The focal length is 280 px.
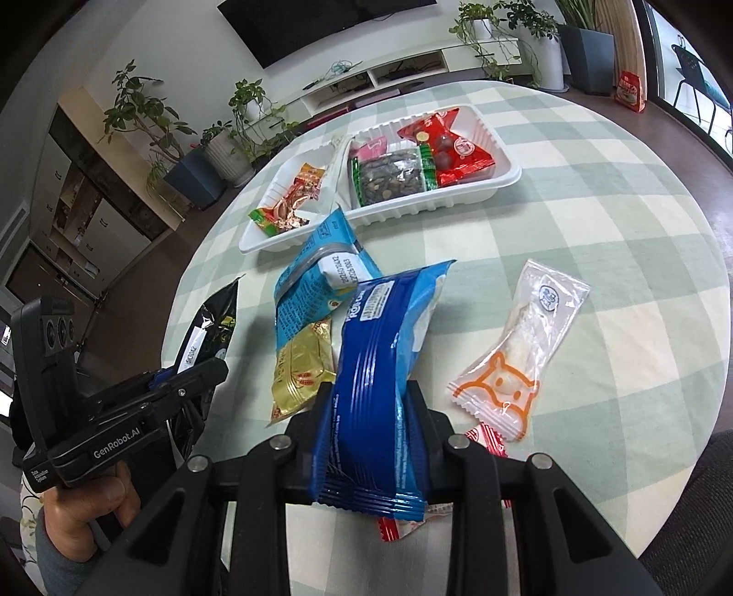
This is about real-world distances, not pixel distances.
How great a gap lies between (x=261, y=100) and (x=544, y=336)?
2.290 metres

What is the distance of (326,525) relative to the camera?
12.9cm

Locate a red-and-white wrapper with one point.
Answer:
(485, 440)

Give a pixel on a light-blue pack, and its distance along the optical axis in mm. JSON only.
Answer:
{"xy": [316, 279], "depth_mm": 185}

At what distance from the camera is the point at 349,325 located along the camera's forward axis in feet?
0.399

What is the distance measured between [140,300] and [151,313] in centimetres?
56.9

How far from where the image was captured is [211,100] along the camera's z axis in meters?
1.508

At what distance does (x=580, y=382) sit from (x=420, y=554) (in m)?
0.123

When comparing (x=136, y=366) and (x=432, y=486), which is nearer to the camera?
(x=432, y=486)

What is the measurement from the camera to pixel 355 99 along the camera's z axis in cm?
156.6

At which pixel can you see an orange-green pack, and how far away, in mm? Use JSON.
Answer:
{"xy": [293, 201], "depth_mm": 278}

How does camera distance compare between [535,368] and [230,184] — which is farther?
[230,184]

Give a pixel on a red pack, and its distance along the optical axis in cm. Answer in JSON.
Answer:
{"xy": [451, 146], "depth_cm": 20.9}

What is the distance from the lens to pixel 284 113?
5.042ft

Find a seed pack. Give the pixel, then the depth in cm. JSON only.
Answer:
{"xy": [390, 176], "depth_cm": 22.4}

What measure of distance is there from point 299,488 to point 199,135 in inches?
108.22

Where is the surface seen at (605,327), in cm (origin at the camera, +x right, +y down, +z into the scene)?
(14.0, 0.5, 12.1)

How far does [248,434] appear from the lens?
0.185 metres

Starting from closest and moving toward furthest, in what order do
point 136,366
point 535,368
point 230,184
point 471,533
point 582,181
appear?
point 471,533 < point 535,368 < point 582,181 < point 136,366 < point 230,184

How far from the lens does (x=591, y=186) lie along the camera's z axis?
0.169 meters

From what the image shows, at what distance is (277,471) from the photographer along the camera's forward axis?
64 millimetres

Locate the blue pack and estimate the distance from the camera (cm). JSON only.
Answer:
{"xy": [380, 372], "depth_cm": 10.1}

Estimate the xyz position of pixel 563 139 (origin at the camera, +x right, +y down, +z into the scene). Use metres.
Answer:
(0.220, -0.201, 0.210)
